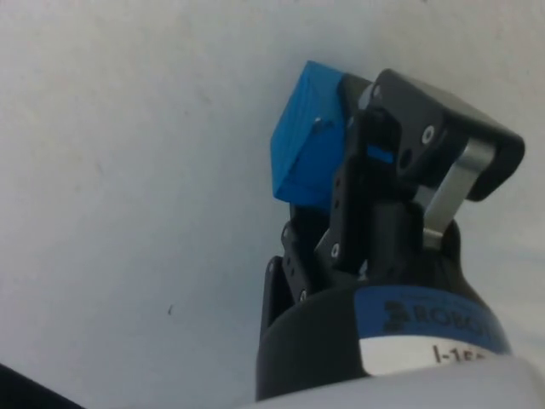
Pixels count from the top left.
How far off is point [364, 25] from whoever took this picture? Point [364, 25] sits 0.29 m from the camera.
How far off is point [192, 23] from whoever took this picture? Point [192, 23] sits 0.29 m from the camera.
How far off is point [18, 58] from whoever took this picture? Point [18, 58] sits 0.31 m from the camera.
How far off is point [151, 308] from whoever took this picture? Point [151, 308] sits 0.48 m from the camera.
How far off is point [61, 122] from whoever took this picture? Point [61, 122] sits 0.34 m from the camera.
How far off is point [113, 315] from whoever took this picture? Point [113, 315] sits 0.49 m from the camera.
